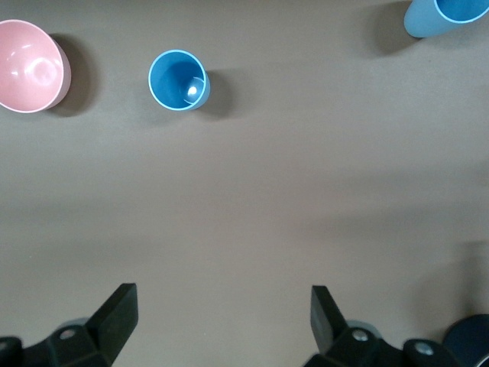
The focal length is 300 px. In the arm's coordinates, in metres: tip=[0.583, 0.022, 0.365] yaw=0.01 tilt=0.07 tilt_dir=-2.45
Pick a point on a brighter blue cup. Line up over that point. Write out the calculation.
Brighter blue cup: pixel (179, 83)
Where the gripper would land: (249, 185)
Error right in the picture ≈ -0.111 m
Error up in the picture ≈ 0.172 m
Picture right, in the arm's axes = (cos(yaw), sin(yaw)) = (cos(0.01), sin(0.01)) = (1.000, 0.010)
Picture up, in the arm's axes = (-sin(yaw), cos(yaw)) = (-0.010, 1.000)
Move = error right · picture right + error up · picture up = -0.111 · (1.000, 0.010) + 0.172 · (-0.010, 1.000) = (-0.113, 0.171) m
New position = tip + move = (0.583, 0.022) + (-0.113, 0.171) = (0.470, 0.193) m
Distance to move = √((-0.113)² + 0.171²) = 0.205 m
Lined up before moving (within 0.02 m)? 0.205 ≥ 0.02, so no
